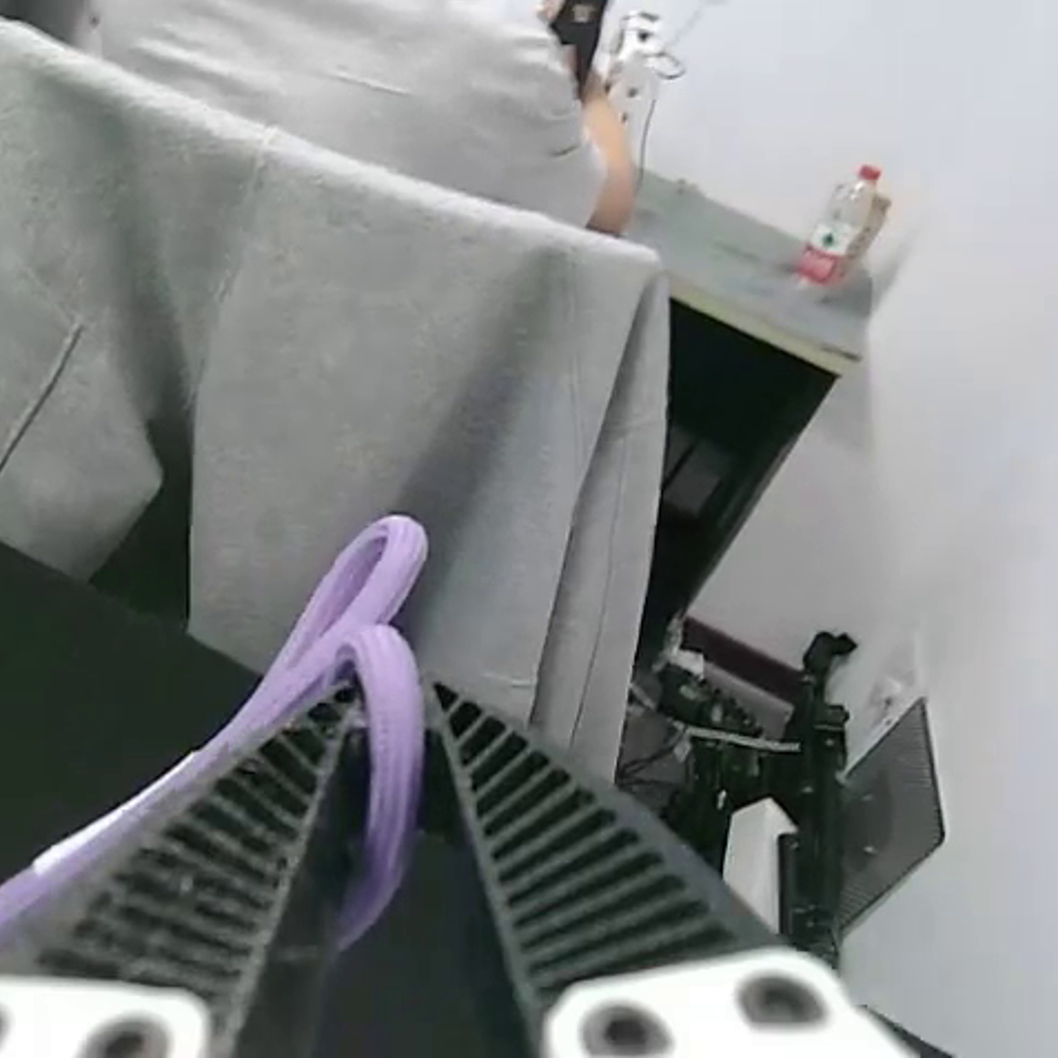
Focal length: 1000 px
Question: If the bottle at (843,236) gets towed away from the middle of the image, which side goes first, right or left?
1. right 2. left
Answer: 1

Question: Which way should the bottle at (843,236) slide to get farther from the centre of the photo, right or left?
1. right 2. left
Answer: 1

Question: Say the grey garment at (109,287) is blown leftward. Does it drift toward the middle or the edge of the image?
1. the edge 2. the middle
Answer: 1

